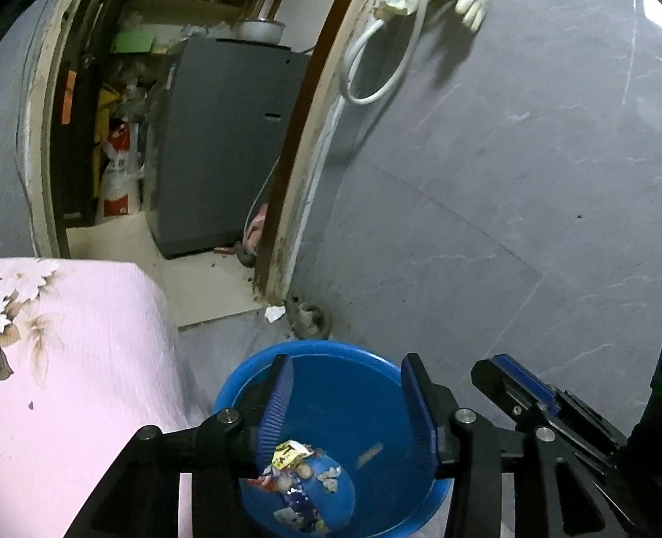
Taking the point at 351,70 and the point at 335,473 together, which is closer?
the point at 335,473

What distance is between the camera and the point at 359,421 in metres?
0.399

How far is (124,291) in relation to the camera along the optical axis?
0.713 feet

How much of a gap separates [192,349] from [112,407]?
711 millimetres

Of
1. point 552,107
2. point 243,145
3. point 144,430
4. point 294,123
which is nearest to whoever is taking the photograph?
point 144,430

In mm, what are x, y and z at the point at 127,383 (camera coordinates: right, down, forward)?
(-142, 75, 146)

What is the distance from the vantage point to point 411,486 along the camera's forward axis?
26.3cm

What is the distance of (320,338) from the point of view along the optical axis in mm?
913

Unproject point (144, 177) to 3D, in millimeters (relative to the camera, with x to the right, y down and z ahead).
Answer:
(-944, -477, 1163)

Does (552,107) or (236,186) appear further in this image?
(236,186)

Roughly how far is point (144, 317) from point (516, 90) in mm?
707

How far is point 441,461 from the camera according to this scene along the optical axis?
57 millimetres

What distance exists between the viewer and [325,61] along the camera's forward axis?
62.0 cm

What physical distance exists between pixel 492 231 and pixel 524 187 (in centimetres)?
11.8

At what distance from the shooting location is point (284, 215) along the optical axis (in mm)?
850

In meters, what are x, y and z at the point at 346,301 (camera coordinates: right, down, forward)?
(0.050, 0.102, 0.887)

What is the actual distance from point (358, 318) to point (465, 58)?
784mm

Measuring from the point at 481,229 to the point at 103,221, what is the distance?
160.0 centimetres

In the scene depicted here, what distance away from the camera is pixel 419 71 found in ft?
1.862

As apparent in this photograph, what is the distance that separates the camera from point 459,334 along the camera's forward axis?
0.598 meters

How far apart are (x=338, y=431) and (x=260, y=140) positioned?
99.0cm

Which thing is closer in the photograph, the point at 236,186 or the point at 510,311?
the point at 510,311

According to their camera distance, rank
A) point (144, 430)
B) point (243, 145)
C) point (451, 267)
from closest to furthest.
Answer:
point (144, 430), point (451, 267), point (243, 145)
